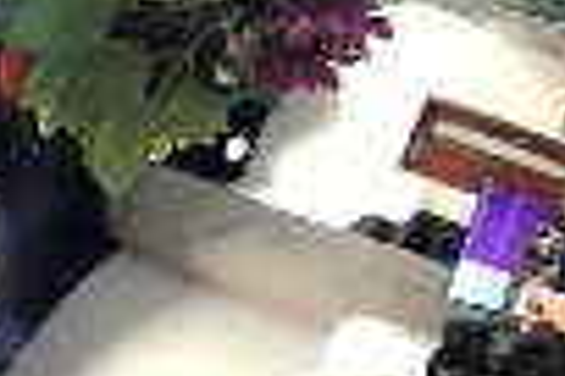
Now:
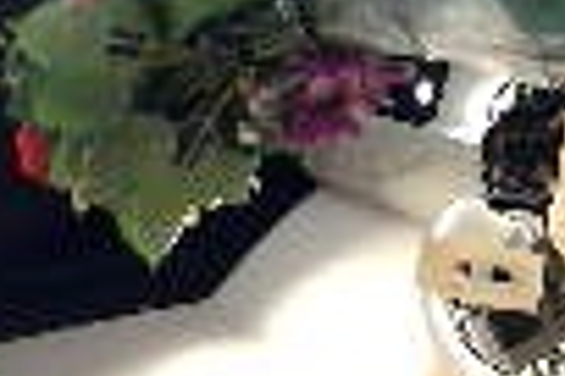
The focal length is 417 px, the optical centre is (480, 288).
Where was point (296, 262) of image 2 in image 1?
[101, 336]
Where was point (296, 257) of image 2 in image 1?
[100, 330]
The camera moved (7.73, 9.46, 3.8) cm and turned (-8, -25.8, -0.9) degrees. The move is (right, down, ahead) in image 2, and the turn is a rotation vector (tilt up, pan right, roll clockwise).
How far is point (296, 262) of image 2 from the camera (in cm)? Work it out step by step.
Same point in image 1: (101, 336)
Lens distortion: too large to triangulate
Depth: about 285.7 cm
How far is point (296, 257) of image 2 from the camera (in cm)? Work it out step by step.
Same point in image 1: (100, 330)
Lens distortion: too large to triangulate
Depth: about 288.8 cm
